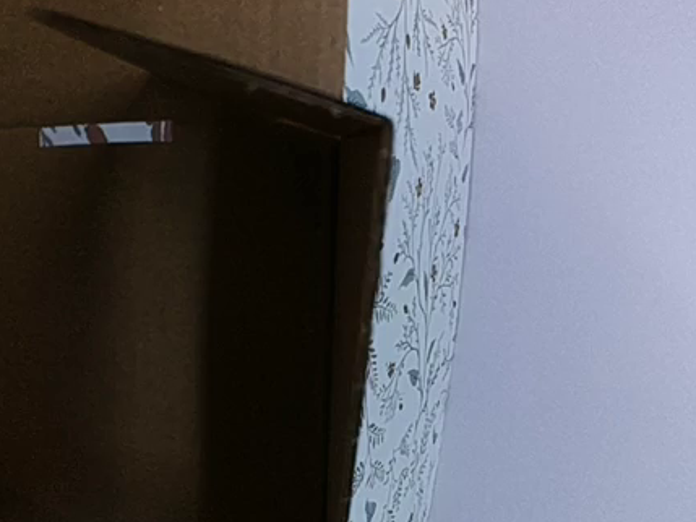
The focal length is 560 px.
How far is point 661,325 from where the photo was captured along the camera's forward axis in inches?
19.12

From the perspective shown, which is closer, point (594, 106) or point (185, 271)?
point (185, 271)

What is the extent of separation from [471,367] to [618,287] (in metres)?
0.177

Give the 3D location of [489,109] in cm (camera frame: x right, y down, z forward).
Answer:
(14.6, -15.8, 54.8)

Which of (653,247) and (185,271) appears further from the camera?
(653,247)

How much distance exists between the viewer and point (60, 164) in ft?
0.358

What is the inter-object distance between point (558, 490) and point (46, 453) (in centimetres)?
55.3

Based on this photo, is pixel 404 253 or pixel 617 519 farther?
pixel 617 519

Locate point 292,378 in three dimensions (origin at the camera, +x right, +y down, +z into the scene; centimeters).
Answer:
(-1.2, 2.6, 12.2)

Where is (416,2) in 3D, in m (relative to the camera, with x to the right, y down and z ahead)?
(0.051, -0.190, 0.376)

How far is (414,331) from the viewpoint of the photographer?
1.463 feet

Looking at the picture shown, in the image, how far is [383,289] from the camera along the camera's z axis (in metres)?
0.376

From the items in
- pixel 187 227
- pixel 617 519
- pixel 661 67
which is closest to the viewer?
pixel 187 227

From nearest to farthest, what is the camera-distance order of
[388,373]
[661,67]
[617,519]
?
[388,373], [661,67], [617,519]

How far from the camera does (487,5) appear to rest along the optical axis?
0.538 meters

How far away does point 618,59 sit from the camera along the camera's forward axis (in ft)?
1.594

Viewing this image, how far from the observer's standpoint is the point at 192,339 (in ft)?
0.396

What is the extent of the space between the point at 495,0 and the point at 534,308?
32.7cm

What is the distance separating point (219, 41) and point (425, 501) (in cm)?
57.1

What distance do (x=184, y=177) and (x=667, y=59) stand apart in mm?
530

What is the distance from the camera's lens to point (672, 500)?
1.574ft

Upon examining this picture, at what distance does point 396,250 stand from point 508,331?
0.740 feet

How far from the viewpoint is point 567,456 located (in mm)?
532
